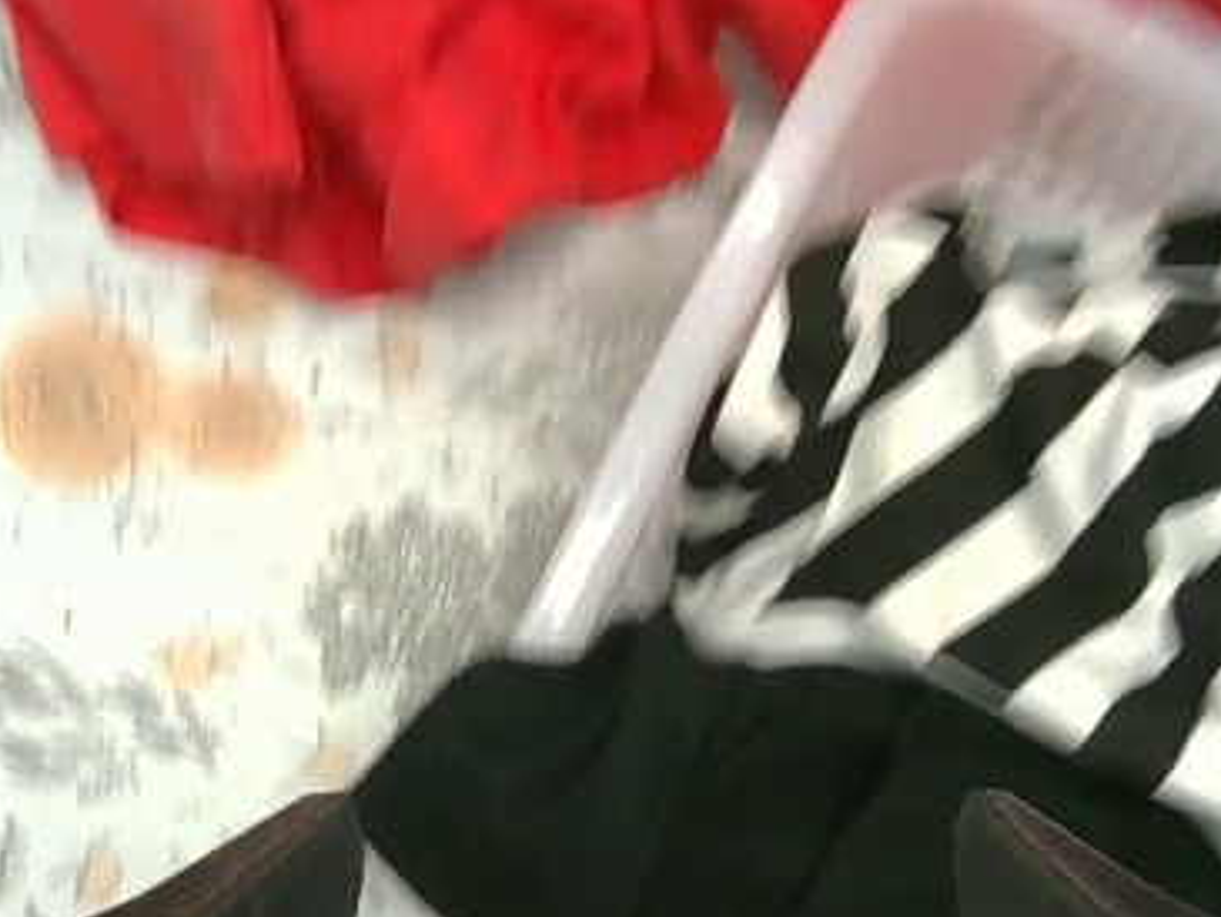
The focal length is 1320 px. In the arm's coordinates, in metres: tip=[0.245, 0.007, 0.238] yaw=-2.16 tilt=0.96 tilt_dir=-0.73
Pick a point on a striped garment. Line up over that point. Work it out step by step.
Striped garment: pixel (1122, 483)
Going straight down, the gripper lands at: (555, 787)
Gap right in the picture ≈ 0.126 m
Gap up in the picture ≈ 0.066 m
Picture right, in the arm's axes = (cos(yaw), sin(yaw)) = (cos(-2.16), sin(-2.16)) = (-0.556, -0.831)
Picture up, in the arm's axes = (-sin(yaw), cos(yaw)) = (0.831, -0.556)
Move = gap right * picture right + gap up * picture up = 0.126 * (-0.556, -0.831) + 0.066 * (0.831, -0.556) = (-0.015, -0.141) m
Target = tip + move = (0.245, 0.007) + (-0.015, -0.141) = (0.230, -0.134) m
Length of the move = sqrt((-0.015)^2 + (-0.141)^2) = 0.142 m
Lined up before moving (within 0.02 m)? 0.142 >= 0.02, so no
